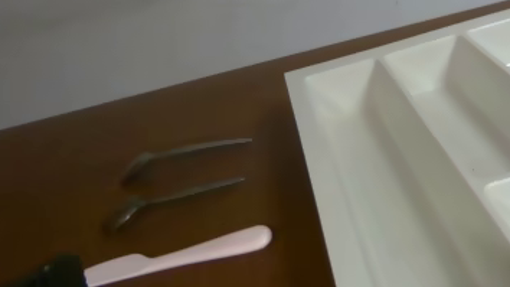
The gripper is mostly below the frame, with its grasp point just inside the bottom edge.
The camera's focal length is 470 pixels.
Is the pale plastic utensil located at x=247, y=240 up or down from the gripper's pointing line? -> The gripper should go down.
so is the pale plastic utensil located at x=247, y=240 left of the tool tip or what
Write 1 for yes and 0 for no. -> 1
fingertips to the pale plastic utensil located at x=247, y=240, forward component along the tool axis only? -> Close to 195 mm.
